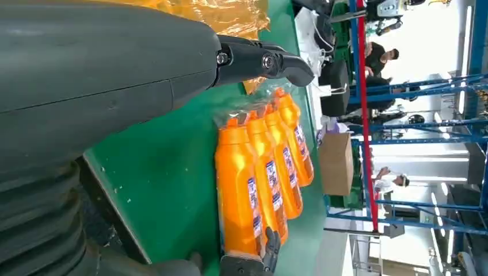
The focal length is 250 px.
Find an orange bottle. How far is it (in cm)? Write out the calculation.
Position in the image: (239, 214)
Endpoints: (231, 118), (243, 252)
Size in the image = √((243 − 231)² + (252 − 118)²) = 135 px
Actual size ≈ 21.8 cm
Depth = focal length × actual size / size in the image = 250 × 21.8 / 135 = 40.4 cm
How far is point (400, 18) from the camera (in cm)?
330.0
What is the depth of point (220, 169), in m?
0.405
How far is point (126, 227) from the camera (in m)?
0.282
